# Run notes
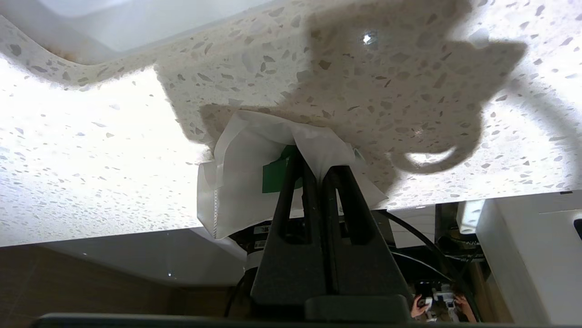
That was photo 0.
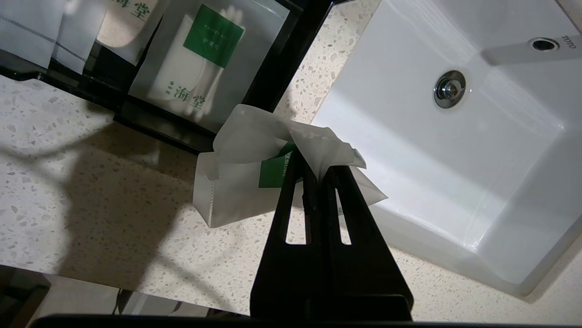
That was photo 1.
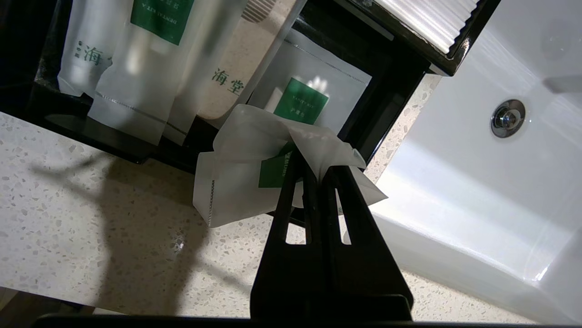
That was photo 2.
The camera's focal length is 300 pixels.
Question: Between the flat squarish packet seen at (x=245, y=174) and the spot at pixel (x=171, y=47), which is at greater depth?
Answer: Probably the spot at pixel (x=171, y=47).

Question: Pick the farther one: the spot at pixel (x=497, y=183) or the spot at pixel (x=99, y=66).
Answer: My answer is the spot at pixel (x=497, y=183).

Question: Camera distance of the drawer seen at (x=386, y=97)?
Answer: Maybe 201 millimeters.

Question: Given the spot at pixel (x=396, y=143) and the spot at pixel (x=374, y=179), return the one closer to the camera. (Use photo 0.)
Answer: It's the spot at pixel (x=396, y=143).

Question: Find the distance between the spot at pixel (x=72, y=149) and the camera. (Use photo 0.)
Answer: The spot at pixel (x=72, y=149) sits about 140 millimeters away.

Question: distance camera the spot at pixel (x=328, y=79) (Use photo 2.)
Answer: Looks like 199 millimeters.

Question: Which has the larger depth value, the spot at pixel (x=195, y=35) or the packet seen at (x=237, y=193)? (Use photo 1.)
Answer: The spot at pixel (x=195, y=35).

